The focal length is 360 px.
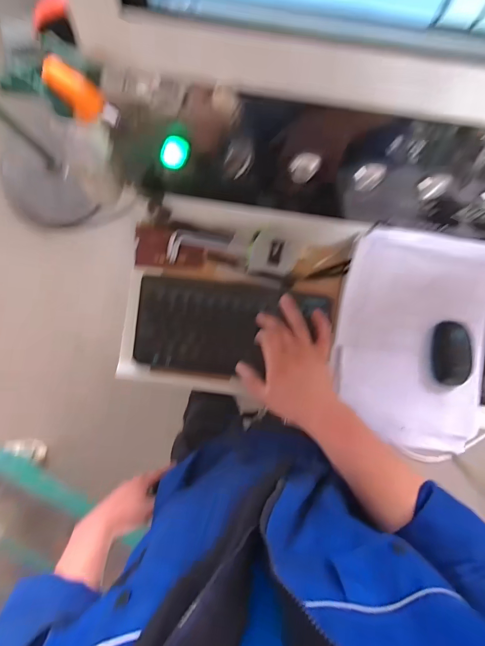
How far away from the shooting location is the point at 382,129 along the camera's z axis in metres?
0.564

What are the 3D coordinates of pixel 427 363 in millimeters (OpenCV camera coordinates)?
(280, 62, 539)

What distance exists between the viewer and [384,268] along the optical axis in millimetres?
517

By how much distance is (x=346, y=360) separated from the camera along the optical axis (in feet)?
1.746

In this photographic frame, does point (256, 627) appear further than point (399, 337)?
No

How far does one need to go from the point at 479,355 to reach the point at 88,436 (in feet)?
4.317

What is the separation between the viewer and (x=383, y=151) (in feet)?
1.890

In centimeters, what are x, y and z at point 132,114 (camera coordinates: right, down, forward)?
(-11.6, -22.0, 37.5)

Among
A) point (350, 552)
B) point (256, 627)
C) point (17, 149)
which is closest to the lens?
point (256, 627)

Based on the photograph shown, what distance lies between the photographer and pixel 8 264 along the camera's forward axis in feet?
5.214

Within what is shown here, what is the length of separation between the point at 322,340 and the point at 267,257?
13.9 centimetres

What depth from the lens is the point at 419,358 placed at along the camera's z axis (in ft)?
1.772

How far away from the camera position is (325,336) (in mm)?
478

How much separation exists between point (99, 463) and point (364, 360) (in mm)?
1122

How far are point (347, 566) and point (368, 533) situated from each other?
4.3 cm

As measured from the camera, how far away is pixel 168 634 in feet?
0.773

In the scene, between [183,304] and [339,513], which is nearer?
[339,513]

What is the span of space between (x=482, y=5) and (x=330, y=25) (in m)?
0.123

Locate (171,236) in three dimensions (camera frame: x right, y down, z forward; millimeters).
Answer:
(-107, -130, 534)

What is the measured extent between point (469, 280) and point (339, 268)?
0.624 ft

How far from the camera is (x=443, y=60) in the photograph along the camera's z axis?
32.5 centimetres

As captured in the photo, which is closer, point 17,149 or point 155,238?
point 155,238

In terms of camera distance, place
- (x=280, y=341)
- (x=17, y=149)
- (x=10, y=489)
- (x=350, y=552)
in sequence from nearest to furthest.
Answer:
(x=350, y=552) < (x=280, y=341) < (x=10, y=489) < (x=17, y=149)
